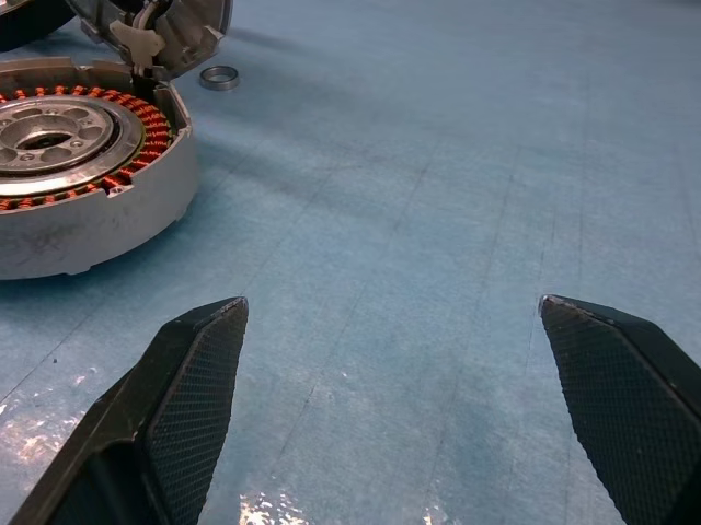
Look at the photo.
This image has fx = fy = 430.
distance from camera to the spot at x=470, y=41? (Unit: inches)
12.1in
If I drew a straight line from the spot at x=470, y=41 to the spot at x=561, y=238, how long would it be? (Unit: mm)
195mm
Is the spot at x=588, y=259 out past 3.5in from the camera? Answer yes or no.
Yes
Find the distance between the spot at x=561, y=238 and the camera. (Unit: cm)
18.1cm
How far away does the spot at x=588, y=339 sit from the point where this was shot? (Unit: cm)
8.3cm
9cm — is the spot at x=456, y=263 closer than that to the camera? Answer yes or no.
No
